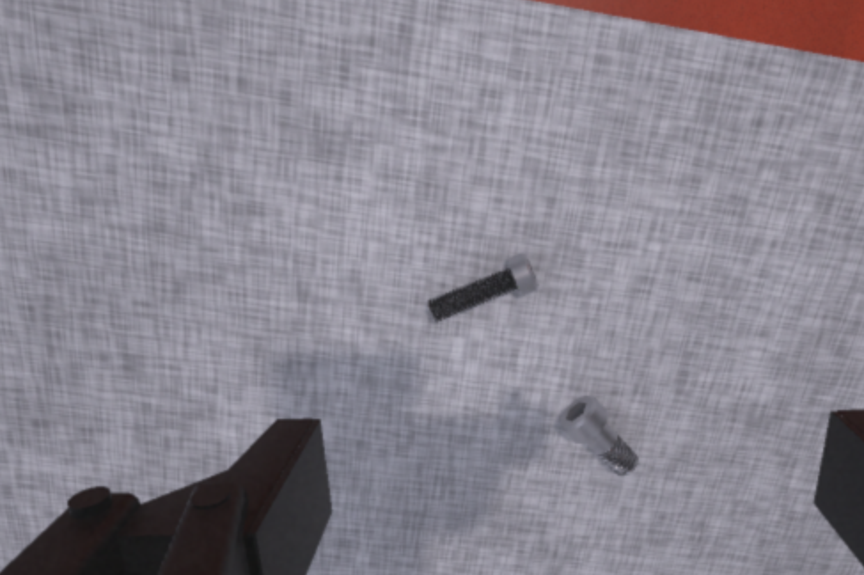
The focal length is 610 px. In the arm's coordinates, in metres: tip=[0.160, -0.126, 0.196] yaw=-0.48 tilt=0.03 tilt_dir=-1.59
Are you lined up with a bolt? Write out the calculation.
Bolt: at (485, 290)
Where the gripper would land: (514, 192)
Gap right in the picture: about -0.019 m
Gap up in the picture: about -0.055 m
Picture right, in the arm's axes = (cos(yaw), sin(yaw)) = (cos(-0.48), sin(-0.48)) = (0.887, -0.462)
Picture up, in the arm's axes = (-sin(yaw), cos(yaw)) = (0.462, 0.887)
Move = gap right * picture right + gap up * picture up = -0.019 * (0.887, -0.462) + (-0.055) * (0.462, 0.887) = (-0.042, -0.040) m
Goal = tip + move = (0.160, -0.126) + (-0.042, -0.040) = (0.118, -0.166) m
Distance to move = sqrt((-0.042)^2 + (-0.040)^2) = 0.058 m
Lined up (within 0.02 m)? 0.058 >= 0.02, so no
